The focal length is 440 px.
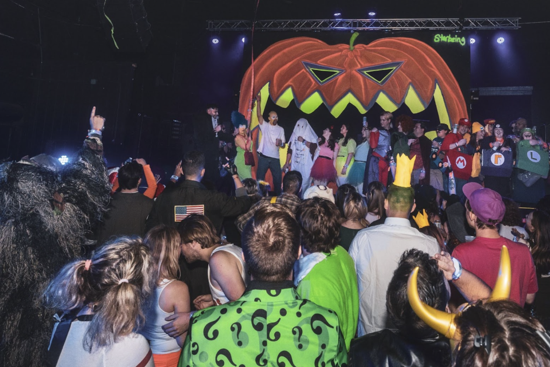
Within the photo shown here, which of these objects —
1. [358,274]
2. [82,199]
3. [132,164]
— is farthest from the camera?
[132,164]

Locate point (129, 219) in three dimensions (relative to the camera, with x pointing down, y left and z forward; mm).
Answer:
(299, 1226, 3670)

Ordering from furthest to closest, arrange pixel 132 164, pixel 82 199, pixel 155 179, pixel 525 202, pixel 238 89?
pixel 238 89 → pixel 525 202 → pixel 155 179 → pixel 132 164 → pixel 82 199

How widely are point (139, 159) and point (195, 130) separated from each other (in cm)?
335

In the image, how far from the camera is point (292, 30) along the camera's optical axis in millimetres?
9016

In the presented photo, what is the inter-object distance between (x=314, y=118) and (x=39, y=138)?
17.5 feet

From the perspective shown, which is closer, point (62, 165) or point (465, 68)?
point (62, 165)

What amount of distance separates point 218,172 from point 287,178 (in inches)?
169

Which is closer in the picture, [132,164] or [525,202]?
[132,164]

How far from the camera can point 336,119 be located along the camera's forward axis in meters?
9.27

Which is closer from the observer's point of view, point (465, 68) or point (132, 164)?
point (132, 164)

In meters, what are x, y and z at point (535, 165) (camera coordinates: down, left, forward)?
(-0.29, -4.27, 7.15)

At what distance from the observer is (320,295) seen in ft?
6.54

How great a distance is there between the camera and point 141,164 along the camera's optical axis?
447cm

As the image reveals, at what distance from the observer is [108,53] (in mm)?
8648

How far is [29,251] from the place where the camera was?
6.02ft

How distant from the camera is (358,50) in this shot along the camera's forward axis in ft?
29.8

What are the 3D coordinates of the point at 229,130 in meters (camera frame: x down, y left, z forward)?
(-1.06, 0.91, 8.81)

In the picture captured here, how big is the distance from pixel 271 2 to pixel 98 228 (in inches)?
263

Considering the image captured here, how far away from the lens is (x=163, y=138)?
8.76m

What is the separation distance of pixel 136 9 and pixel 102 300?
702cm

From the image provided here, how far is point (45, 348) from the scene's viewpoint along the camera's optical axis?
183 centimetres

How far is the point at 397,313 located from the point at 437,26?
338 inches
